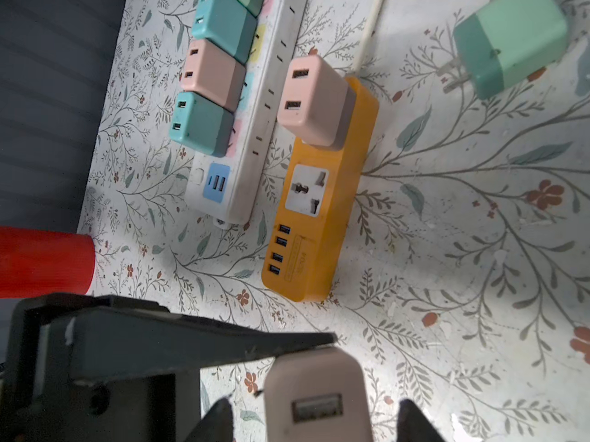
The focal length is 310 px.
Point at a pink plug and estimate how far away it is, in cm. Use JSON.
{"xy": [314, 101], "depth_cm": 18.1}
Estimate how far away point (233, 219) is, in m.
0.29
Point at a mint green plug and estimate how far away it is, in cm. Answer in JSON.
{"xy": [512, 55], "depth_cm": 16.5}
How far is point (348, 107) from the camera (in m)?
0.21
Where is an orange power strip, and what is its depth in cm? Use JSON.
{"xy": [319, 212], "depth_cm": 22.4}
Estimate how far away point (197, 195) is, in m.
0.32
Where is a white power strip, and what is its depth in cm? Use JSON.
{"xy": [267, 95], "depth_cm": 28.5}
